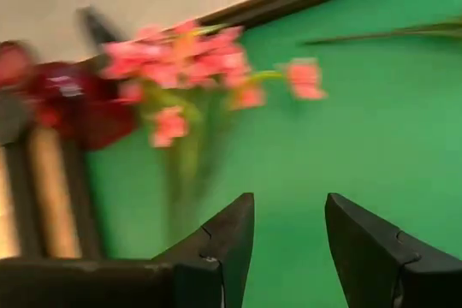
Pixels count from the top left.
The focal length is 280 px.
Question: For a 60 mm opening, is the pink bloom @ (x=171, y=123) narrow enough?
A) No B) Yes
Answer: B

